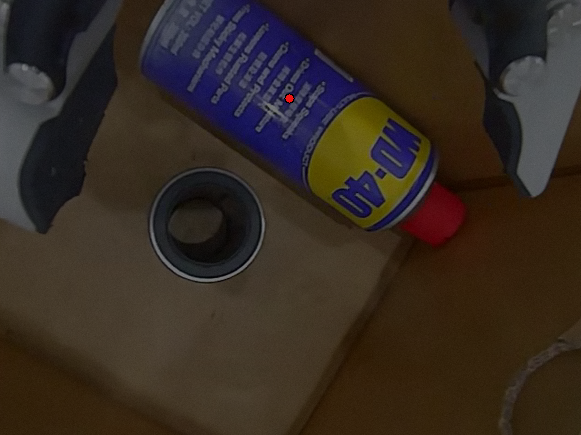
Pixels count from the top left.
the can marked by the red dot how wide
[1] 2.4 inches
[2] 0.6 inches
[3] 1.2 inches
[1]
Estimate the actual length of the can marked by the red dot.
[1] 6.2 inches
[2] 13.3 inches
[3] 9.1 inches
[1]
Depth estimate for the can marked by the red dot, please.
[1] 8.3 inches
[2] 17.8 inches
[1]
